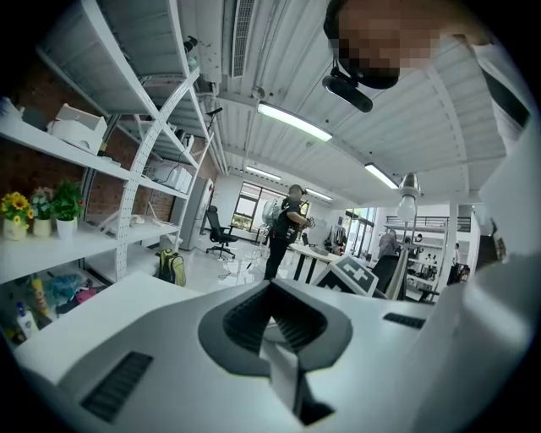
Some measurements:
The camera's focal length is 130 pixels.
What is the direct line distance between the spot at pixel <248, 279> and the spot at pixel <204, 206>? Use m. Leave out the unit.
1.68
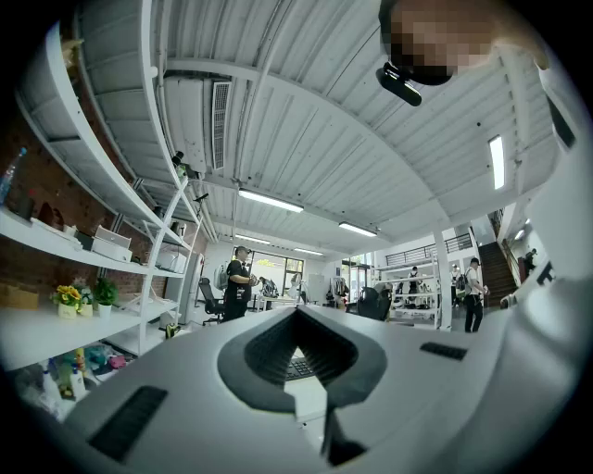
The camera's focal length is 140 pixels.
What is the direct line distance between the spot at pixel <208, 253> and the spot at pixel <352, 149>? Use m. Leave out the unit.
5.43
